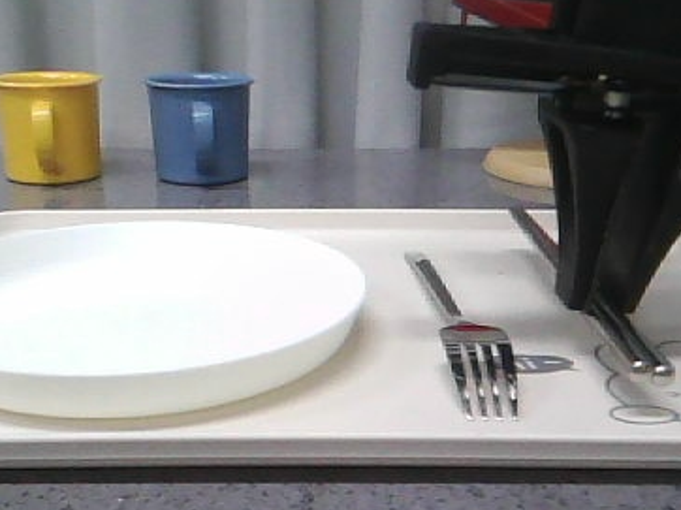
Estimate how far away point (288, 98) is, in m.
0.755
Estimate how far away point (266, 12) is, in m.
0.728
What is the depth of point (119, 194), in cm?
78.6
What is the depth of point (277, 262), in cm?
42.9
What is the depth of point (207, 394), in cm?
29.4
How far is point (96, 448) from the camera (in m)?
0.262
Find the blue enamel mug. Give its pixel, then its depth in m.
(202, 121), 0.600 m
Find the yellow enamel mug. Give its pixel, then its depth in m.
(49, 121), 0.606 m
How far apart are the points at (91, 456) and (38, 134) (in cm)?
40.6
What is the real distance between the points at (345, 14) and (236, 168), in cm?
23.5
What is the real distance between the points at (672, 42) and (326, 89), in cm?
56.6
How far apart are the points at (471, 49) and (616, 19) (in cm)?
4.5
